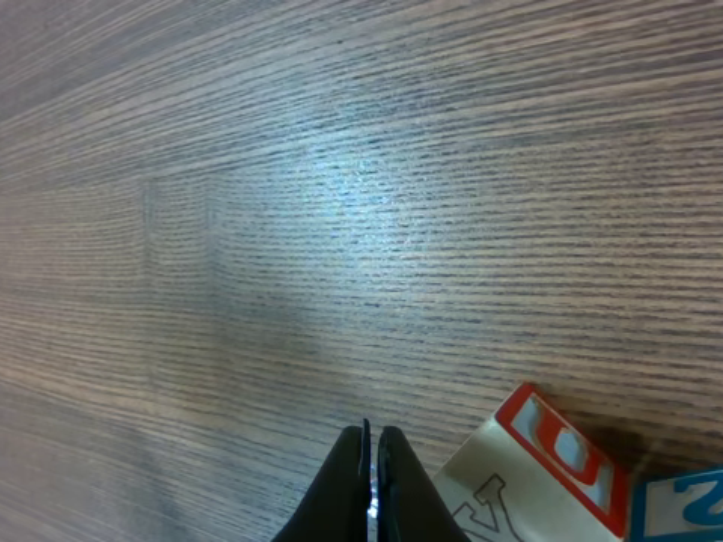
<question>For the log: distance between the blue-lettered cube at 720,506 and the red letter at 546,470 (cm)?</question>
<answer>3.0 cm.</answer>
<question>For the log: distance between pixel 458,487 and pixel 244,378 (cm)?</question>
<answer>9.3 cm.</answer>
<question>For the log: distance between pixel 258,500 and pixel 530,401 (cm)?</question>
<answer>10.6 cm.</answer>
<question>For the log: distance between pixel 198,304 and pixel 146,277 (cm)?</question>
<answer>3.1 cm.</answer>
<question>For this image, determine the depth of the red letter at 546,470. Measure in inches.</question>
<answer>3.5 in.</answer>
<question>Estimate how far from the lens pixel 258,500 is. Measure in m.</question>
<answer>0.168 m.</answer>
